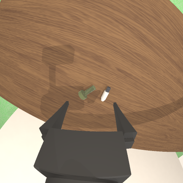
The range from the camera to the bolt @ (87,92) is 23.3 centimeters.
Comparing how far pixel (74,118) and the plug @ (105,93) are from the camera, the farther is pixel (74,118).
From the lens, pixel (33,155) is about 42.0 centimeters away.
